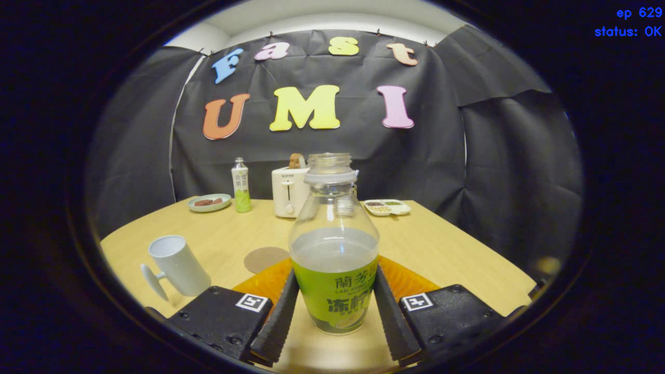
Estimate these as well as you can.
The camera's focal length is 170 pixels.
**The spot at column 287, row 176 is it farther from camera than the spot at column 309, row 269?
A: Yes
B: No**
A

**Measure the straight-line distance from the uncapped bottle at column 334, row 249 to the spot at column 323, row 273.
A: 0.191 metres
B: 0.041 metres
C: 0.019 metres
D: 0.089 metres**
C

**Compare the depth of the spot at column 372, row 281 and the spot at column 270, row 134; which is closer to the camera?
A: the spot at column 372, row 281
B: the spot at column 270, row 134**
A

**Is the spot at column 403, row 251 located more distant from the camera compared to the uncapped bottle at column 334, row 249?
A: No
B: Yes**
B

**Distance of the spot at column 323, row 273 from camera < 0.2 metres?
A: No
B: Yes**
B

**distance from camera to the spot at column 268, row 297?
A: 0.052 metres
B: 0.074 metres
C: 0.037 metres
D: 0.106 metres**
B

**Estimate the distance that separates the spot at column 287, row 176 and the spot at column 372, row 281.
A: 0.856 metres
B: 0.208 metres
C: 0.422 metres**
C

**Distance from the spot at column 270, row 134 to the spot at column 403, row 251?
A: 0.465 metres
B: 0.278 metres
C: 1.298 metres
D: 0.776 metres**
D

